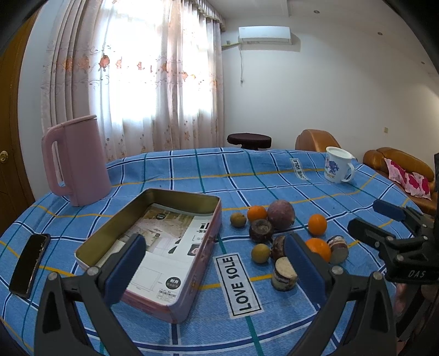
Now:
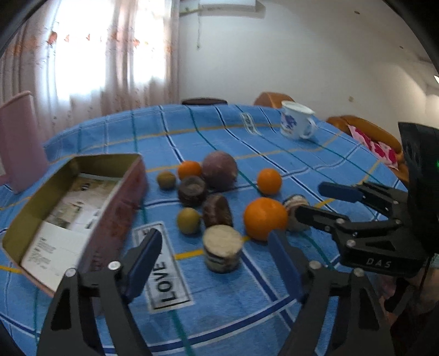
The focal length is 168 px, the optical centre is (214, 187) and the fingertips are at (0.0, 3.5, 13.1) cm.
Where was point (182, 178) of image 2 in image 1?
[252, 220]
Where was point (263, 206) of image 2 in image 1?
[315, 244]
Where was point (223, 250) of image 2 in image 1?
[289, 273]
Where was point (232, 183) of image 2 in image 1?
[290, 225]
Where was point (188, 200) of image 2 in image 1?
[259, 238]
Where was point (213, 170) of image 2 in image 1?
[278, 216]
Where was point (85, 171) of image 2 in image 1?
[159, 202]
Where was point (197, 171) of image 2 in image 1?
[264, 215]
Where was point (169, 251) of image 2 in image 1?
[245, 275]
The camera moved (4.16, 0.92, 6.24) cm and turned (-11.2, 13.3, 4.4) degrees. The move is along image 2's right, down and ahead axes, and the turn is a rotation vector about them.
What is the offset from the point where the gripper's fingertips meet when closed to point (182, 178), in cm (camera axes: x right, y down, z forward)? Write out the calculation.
Same point in image 1: (252, 220)
Lens distortion: small
With the camera's turn undone = (252, 220) rotated by (11.2, -13.3, -4.4) degrees = (213, 185)
Parallax in x = 213 − 182 = 31 px
Pixels from centre = 213 − 214 = -1 px
Depth = (focal length × move right − pixels from centre × move ahead) / parallax = (168 × 4.16 − (-1) × 6.24) / 31 = (698.88 − (-6.24)) / 31 = 705.12 / 31 = 22.7 cm
Right of the camera = (x − centre x) × depth / focal length = (182 − 214) × 22.7 / 168 = -4.3 cm
Down from the camera = (y − centre y) × depth / focal length = (178 − 187) × 22.7 / 168 = -1.2 cm
Offset = (right, down, depth) − fingertips = (-4.3, -1.2, 22.7) − (0.0, 3.5, 13.1) = (-4.3, -4.7, 9.6) cm
Between the fingers? no
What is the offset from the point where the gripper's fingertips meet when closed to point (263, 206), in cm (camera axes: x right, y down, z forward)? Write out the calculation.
Same point in image 1: (315, 244)
Lens distortion: too large to triangulate
Depth by eye ≈ 15.7 cm
Right of the camera = (x − centre x) × depth / focal length = (263 − 214) × 15.7 / 168 = 4.6 cm
Down from the camera = (y − centre y) × depth / focal length = (206 − 187) × 15.7 / 168 = 1.8 cm
Offset = (right, down, depth) − fingertips = (4.6, 1.8, 15.7) − (0.0, 3.5, 13.1) = (4.6, -1.7, 2.6) cm
Between the fingers? no
